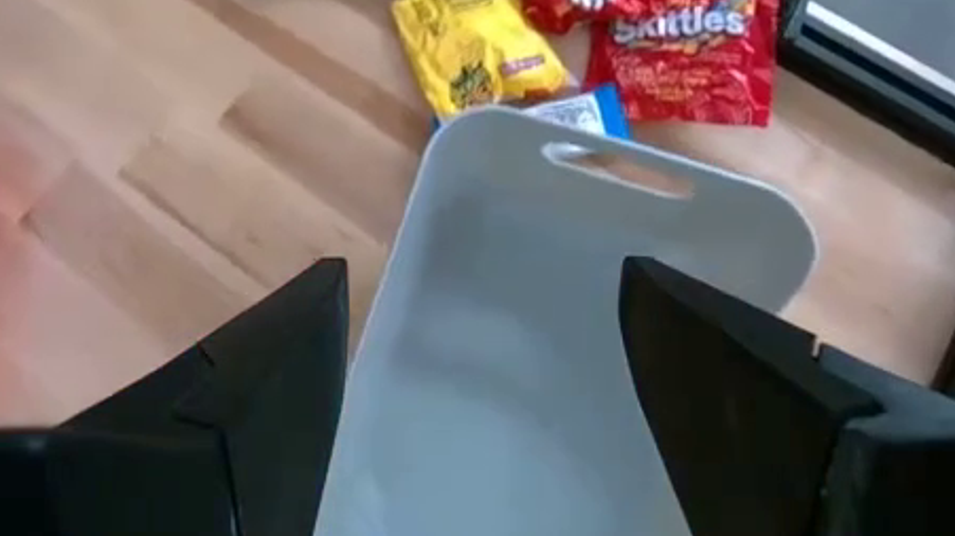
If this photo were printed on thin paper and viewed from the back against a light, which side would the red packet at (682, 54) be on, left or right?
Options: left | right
left
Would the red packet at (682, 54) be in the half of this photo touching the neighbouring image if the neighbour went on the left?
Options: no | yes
no
